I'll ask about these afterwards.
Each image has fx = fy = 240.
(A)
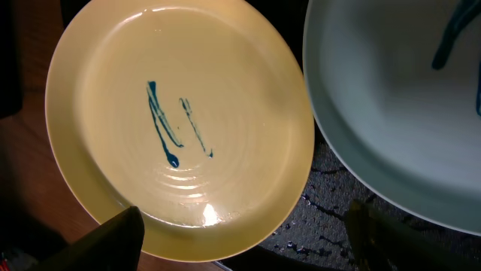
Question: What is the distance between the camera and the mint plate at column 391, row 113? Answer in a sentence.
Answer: The depth at the mint plate at column 391, row 113 is 133 mm.

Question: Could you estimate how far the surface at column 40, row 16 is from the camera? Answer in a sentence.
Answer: Along the camera's viewing axis, the surface at column 40, row 16 is 205 mm out.

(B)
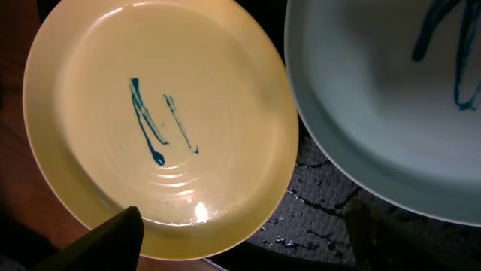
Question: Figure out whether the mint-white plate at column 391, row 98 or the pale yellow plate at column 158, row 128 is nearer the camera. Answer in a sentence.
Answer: Between the pale yellow plate at column 158, row 128 and the mint-white plate at column 391, row 98, the lens is nearest to the mint-white plate.

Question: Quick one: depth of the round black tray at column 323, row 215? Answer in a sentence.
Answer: In camera coordinates, the round black tray at column 323, row 215 has a depth of 169 mm.

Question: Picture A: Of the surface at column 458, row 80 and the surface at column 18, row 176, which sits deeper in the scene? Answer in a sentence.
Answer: Between the surface at column 458, row 80 and the surface at column 18, row 176, the more distant from the lens is the surface at column 18, row 176.

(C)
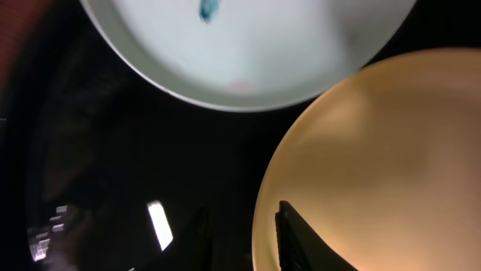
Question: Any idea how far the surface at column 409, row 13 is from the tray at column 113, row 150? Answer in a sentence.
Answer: The vector from the surface at column 409, row 13 to the tray at column 113, row 150 has a length of 193 mm.

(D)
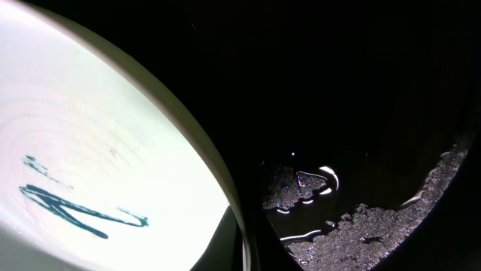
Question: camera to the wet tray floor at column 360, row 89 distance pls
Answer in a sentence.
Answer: From the lens, the wet tray floor at column 360, row 89 is about 69 mm away.

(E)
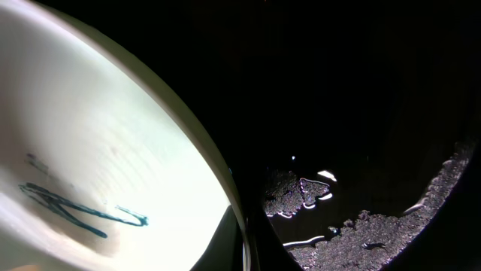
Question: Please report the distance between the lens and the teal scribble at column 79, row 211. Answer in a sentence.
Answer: The photo places the teal scribble at column 79, row 211 at a depth of 134 mm.

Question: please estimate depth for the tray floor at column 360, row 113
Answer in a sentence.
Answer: The tray floor at column 360, row 113 is at a depth of 73 mm.

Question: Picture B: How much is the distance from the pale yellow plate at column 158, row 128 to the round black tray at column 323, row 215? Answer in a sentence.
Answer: Going straight from the pale yellow plate at column 158, row 128 to the round black tray at column 323, row 215 covers 130 mm.

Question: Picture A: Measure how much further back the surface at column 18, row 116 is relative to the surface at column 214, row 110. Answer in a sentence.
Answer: Measured from the camera, the surface at column 18, row 116 sits behind the surface at column 214, row 110 by 99 mm.

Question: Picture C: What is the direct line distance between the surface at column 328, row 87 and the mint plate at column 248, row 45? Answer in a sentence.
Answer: Measured in 3D, the distance from the surface at column 328, row 87 to the mint plate at column 248, row 45 is 51 mm.

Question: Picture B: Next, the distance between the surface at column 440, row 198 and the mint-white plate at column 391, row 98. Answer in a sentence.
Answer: The surface at column 440, row 198 and the mint-white plate at column 391, row 98 sit about 61 mm from each other.

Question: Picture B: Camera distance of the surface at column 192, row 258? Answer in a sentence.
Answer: Seen from the camera, the surface at column 192, row 258 lies at a depth of 170 mm.

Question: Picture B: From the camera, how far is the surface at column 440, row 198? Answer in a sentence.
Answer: From the lens, the surface at column 440, row 198 is about 132 mm away.

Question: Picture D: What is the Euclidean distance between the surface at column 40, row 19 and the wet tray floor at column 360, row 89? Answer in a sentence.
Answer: The surface at column 40, row 19 and the wet tray floor at column 360, row 89 are 109 mm apart.

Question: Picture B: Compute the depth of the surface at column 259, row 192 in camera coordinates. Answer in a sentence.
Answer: The surface at column 259, row 192 is at a depth of 163 mm.

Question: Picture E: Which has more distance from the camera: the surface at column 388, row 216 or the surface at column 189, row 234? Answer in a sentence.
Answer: Between the surface at column 189, row 234 and the surface at column 388, row 216, the greater distance from the camera belongs to the surface at column 189, row 234.

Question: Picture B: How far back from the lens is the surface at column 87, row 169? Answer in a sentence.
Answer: The surface at column 87, row 169 sits 192 mm from the camera.

